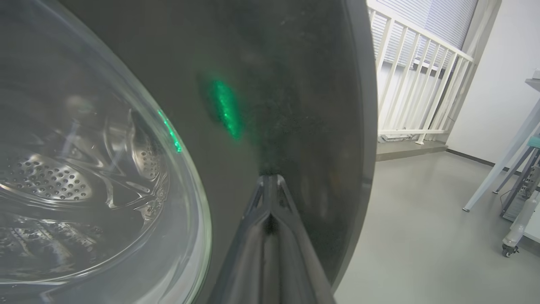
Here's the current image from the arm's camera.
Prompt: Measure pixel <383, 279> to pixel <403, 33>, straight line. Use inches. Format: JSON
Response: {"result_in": 56.5}

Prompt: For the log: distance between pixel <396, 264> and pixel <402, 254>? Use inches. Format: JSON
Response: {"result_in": 2.7}

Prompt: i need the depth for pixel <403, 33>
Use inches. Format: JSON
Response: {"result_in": 51.4}

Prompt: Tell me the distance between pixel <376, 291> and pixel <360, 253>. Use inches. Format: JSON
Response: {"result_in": 5.8}

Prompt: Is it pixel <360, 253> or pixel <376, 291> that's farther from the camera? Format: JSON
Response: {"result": "pixel <360, 253>"}

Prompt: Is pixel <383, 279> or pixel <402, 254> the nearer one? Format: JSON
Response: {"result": "pixel <383, 279>"}

